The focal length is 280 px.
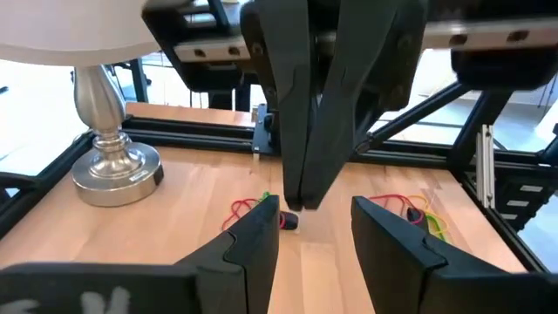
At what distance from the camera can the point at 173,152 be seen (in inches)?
21.27

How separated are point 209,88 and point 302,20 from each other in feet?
0.280

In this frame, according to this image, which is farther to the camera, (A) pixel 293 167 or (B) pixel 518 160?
(B) pixel 518 160

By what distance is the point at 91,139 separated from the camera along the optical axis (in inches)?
20.51

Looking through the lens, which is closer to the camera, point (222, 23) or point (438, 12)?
point (438, 12)

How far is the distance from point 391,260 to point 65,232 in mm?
441

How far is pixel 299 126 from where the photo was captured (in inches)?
3.99

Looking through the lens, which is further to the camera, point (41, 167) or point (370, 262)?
point (41, 167)

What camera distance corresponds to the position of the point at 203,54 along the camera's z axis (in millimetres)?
156

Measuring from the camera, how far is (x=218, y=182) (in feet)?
1.590

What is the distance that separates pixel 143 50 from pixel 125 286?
30.4 cm

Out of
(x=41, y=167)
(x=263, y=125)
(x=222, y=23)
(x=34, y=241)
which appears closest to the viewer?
(x=222, y=23)

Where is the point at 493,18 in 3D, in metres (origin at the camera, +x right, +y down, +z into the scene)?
(0.087, -0.058, 0.114)

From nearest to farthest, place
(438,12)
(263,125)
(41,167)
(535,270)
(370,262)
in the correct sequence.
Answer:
(370,262)
(438,12)
(535,270)
(41,167)
(263,125)

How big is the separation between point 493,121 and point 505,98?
0.148 ft

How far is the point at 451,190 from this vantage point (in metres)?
0.537

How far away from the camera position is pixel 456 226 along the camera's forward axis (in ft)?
1.508

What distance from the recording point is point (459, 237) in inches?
17.35

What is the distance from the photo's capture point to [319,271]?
36.7 centimetres

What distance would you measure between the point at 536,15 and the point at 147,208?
1.487ft

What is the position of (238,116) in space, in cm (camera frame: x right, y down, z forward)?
(-10.1, -10.2, 66.2)

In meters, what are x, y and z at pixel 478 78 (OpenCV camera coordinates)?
(0.097, -0.040, 0.138)
